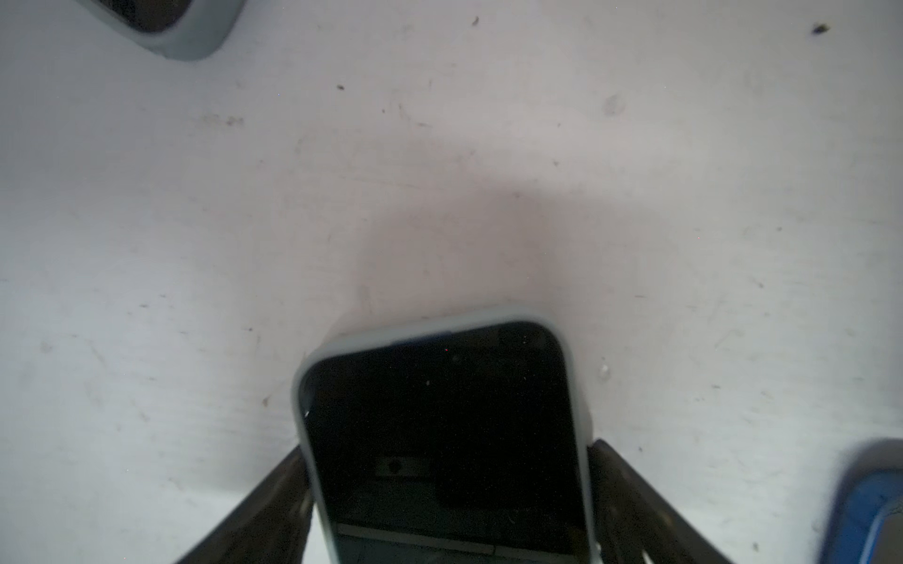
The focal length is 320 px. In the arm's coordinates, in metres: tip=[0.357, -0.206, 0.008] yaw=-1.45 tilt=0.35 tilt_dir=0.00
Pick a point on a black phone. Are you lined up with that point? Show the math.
Black phone: at (445, 429)
Where the gripper would land: (449, 455)
Gap right in the picture: about -0.002 m
Gap up in the picture: about 0.015 m
Picture right, in the arm's axes = (cos(yaw), sin(yaw)) = (cos(-1.45), sin(-1.45)) = (0.121, -0.993)
Picture up, in the arm's axes = (-sin(yaw), cos(yaw)) = (0.993, 0.121)
Move = gap right * picture right + gap up * picture up = -0.002 * (0.121, -0.993) + 0.015 * (0.993, 0.121) = (0.015, 0.004) m
Goal = tip + move = (0.357, -0.206) + (0.015, 0.004) = (0.372, -0.202) m
Length of the move = sqrt(0.015^2 + 0.004^2) = 0.016 m
Lined up (within 0.02 m)? 0.016 < 0.02, so yes
